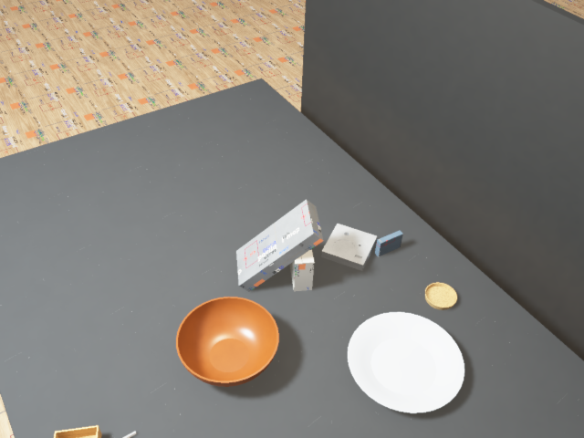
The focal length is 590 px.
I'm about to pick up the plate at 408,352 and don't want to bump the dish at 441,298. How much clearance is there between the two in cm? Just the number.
5.1
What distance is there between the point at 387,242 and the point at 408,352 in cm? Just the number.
24.5
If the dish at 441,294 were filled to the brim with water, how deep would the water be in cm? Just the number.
0.8
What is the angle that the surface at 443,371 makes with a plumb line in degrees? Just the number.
66
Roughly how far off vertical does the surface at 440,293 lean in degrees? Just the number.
90
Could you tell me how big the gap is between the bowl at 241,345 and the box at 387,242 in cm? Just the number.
29.3
